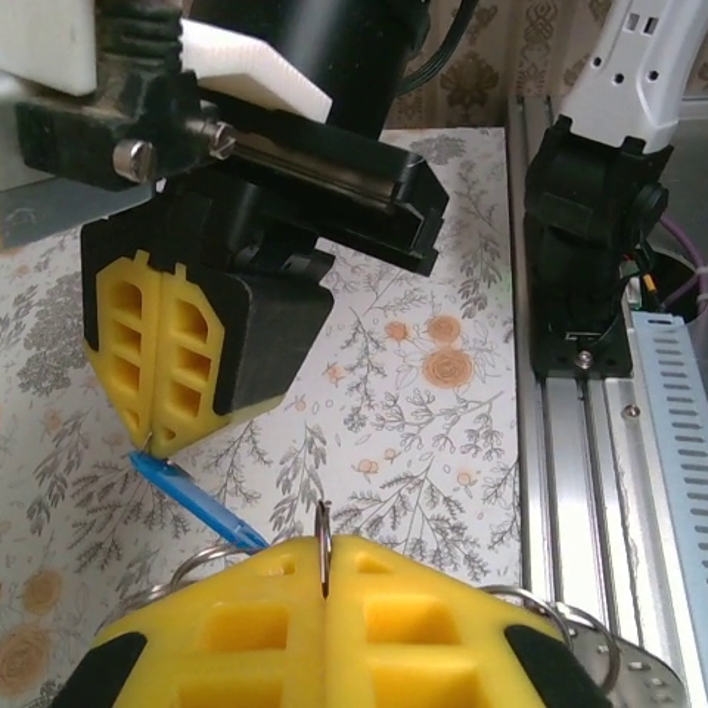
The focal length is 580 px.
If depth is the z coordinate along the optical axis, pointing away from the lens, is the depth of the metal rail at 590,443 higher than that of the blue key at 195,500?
yes
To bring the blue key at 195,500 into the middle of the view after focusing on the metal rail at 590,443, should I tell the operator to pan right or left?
left
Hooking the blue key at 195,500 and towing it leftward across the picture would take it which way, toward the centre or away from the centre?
away from the centre
